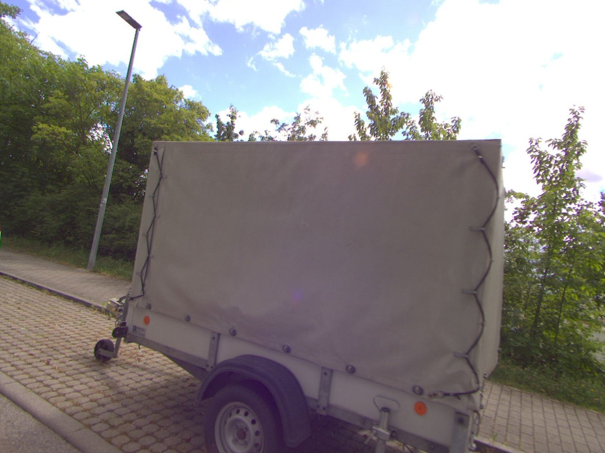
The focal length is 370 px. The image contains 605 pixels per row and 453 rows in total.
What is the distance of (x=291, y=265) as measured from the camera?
2.28 m

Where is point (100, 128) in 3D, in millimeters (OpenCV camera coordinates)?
(-7230, -3386, 13715)

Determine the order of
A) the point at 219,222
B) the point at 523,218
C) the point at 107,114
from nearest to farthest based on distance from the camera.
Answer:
the point at 219,222 < the point at 523,218 < the point at 107,114

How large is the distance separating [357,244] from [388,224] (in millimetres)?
204

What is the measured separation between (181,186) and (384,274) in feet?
5.53

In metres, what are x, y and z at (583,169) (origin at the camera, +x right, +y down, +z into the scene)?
(5.11, -1.00, 6.66)

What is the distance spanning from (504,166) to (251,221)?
1.51 m

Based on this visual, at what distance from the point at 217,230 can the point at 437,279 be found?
4.95 feet

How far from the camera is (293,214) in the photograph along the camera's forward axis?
2.33 m

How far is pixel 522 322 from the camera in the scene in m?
5.28

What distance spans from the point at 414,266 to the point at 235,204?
1272mm

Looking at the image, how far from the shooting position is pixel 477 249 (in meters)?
1.80

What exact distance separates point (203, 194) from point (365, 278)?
1.37 meters

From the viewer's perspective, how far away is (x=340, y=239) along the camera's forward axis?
212 centimetres

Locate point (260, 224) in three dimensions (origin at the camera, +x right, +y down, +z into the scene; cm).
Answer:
(-27, -1, 245)

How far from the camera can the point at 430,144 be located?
199cm

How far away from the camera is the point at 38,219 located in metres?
11.7

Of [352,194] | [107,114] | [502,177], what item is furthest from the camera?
[107,114]

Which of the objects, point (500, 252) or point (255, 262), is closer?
point (500, 252)

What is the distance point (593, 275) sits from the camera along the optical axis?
227 inches

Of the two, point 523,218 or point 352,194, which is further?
point 523,218

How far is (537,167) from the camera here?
663 centimetres

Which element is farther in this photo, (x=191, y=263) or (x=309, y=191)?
(x=191, y=263)
